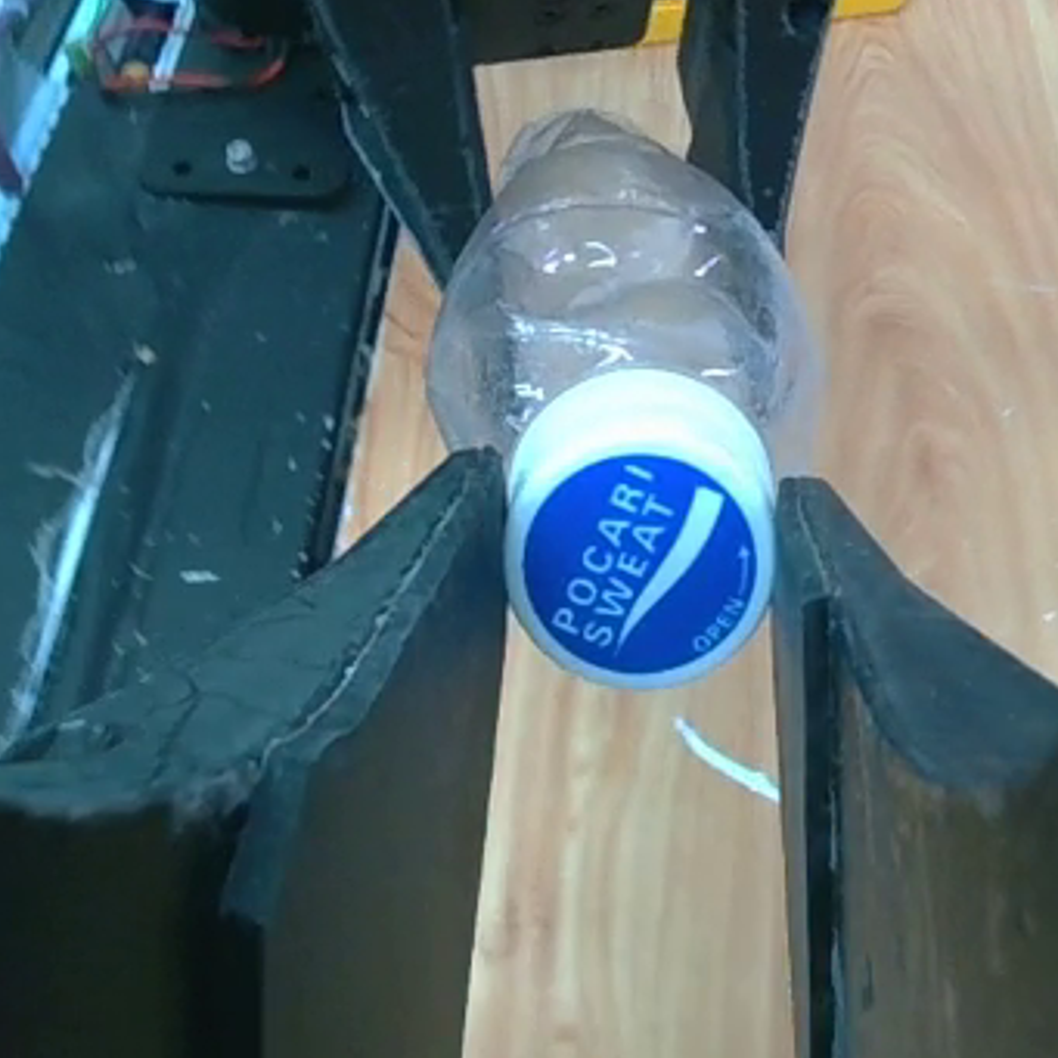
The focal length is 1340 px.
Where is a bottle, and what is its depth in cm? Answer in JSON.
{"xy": [603, 234], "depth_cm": 18.7}
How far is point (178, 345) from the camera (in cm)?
41.2
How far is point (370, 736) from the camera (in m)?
0.087
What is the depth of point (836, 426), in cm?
41.1
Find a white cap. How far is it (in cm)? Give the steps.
Position in the image: (637, 473)
Opposite edges: (640, 370), (640, 687)
Span in the image = 687 - 370 = 317 px
Actual span ~ 3.3 cm
Distance from the camera = focal length * actual span / span in the image = 1340 * 3.3 / 317 = 13.9 cm
